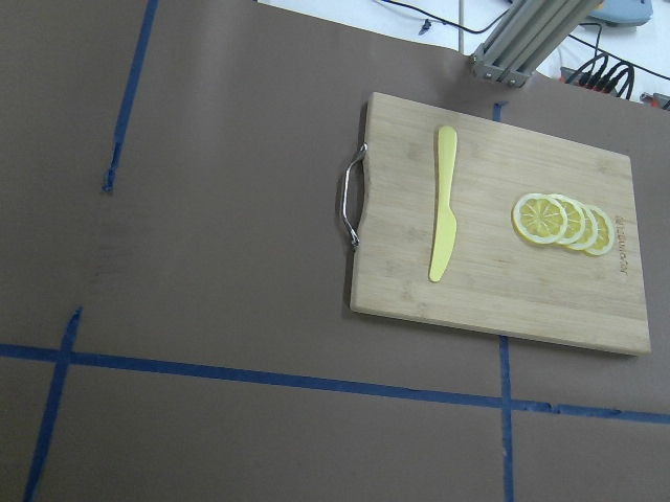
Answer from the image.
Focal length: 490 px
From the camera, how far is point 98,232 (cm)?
43.3
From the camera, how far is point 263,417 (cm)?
42.2
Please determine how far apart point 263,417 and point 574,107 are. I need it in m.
0.529
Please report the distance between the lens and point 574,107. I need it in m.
0.618
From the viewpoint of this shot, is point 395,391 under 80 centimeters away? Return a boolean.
True
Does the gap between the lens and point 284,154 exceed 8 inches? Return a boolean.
True
